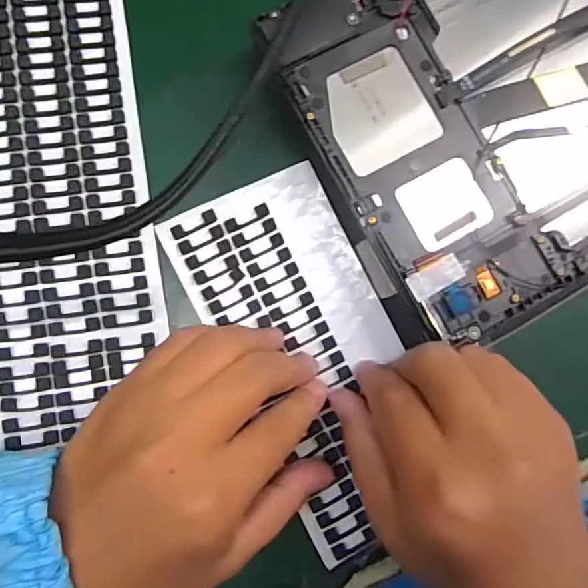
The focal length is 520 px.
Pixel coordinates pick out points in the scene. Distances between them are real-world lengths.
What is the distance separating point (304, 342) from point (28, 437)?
11.5 centimetres

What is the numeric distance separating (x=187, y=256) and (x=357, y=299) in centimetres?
7.4

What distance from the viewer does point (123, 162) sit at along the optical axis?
21.6 centimetres

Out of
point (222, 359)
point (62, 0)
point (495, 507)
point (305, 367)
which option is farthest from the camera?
point (62, 0)

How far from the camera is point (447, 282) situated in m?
0.20

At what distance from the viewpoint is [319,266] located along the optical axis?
0.22 meters

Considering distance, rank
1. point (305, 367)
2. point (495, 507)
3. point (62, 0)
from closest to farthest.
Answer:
1. point (495, 507)
2. point (305, 367)
3. point (62, 0)

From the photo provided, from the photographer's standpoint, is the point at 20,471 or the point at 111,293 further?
the point at 111,293

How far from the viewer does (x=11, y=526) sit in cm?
14.9

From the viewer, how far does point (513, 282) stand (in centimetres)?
20.3

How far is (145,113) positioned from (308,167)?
7.3 cm

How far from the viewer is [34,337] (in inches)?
8.16

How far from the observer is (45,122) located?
216 mm

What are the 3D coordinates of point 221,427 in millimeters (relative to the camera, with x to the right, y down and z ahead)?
(-22, 40, 157)

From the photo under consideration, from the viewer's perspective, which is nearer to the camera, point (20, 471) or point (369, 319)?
point (20, 471)

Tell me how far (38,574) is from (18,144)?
160mm

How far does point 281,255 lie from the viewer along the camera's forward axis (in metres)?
0.22

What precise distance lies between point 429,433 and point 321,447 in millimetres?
61

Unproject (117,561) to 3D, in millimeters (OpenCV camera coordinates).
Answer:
(-52, 79, 153)

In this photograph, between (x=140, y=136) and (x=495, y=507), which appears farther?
(x=140, y=136)

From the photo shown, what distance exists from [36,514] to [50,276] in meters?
0.09

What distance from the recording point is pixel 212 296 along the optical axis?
8.51 inches

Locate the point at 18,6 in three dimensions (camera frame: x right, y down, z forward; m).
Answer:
(-0.115, -0.120, 0.221)
